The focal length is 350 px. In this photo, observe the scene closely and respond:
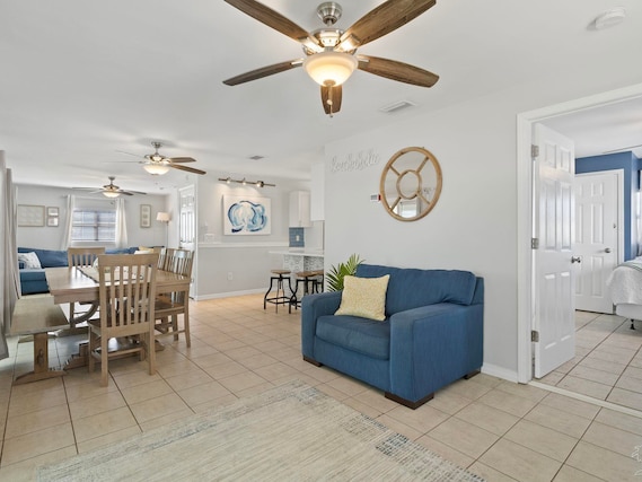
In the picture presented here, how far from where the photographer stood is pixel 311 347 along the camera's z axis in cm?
325

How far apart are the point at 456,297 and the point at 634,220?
440cm

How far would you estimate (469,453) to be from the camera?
1.92 meters

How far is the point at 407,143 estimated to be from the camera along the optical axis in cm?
367

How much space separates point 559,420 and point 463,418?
63 cm

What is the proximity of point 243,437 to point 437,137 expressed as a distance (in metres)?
3.02

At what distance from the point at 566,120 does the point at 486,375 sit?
272cm

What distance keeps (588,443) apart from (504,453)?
0.55 meters

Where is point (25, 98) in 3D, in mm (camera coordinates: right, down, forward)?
(-2652, -1278, 3229)

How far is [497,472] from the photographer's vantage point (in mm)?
1757

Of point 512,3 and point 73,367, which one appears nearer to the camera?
point 512,3

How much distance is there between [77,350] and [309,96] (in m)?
3.60

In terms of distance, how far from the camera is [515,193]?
283 centimetres

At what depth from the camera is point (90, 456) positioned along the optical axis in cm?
197

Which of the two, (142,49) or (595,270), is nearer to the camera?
(142,49)

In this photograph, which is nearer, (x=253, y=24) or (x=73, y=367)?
(x=253, y=24)

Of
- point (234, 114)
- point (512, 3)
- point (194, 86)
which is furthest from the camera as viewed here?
point (234, 114)

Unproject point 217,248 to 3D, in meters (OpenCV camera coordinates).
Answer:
(-2.02, 0.15, 6.89)

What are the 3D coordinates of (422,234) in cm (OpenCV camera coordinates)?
(104, -7, 353)

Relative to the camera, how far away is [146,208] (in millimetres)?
9944

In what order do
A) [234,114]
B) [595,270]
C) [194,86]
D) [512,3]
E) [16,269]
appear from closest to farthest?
[512,3] → [194,86] → [234,114] → [16,269] → [595,270]

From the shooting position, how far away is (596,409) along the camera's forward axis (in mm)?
2381

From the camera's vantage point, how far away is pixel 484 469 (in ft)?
5.85
